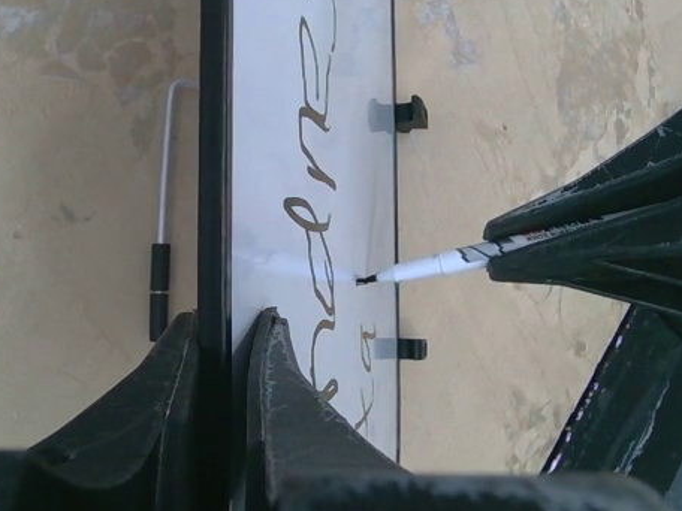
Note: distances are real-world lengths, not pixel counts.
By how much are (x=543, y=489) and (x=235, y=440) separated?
0.088m

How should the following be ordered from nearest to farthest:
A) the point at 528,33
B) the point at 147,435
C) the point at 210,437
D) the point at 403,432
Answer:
the point at 147,435 < the point at 210,437 < the point at 403,432 < the point at 528,33

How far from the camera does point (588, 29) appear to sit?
1.777 ft

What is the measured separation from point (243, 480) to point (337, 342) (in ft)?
0.381

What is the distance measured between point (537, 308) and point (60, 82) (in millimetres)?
368

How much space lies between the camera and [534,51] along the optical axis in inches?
20.05

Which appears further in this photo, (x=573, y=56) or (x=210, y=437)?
(x=573, y=56)

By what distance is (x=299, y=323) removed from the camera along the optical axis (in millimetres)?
178

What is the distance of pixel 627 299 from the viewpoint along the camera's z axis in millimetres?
262

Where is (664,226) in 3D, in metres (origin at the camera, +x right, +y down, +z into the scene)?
(0.104, -0.010, 0.221)

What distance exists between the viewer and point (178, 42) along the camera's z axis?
36.3 centimetres

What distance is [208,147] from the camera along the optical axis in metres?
0.124

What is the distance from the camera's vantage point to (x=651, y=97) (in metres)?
0.578

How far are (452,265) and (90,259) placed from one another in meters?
0.191

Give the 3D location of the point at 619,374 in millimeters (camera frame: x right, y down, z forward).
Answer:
(217, 93, 537)

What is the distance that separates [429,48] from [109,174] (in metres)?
0.245

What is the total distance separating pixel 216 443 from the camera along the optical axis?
0.114m

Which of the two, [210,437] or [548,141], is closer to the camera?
[210,437]

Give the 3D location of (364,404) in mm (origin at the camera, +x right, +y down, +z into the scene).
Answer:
(9, 62, 277)

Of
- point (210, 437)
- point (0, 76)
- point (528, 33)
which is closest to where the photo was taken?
point (210, 437)

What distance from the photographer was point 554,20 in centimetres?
52.2

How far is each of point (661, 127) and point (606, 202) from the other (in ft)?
0.101

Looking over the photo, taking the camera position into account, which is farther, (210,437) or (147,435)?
(210,437)
